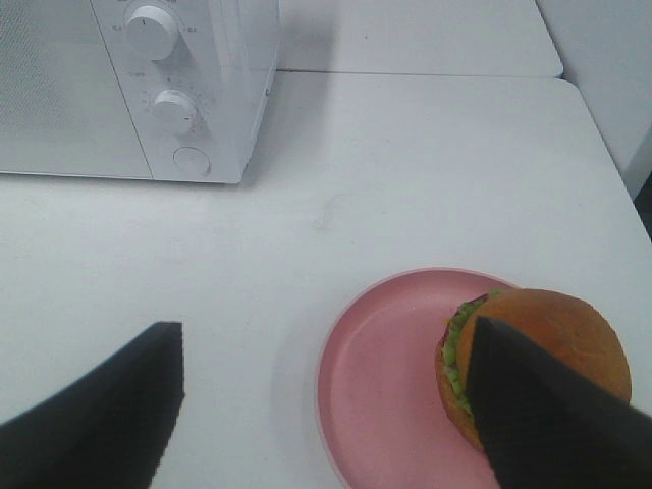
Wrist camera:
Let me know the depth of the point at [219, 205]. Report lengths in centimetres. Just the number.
52.7
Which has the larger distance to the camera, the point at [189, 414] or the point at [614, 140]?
point at [614, 140]
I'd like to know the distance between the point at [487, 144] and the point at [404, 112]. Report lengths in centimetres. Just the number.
10.8
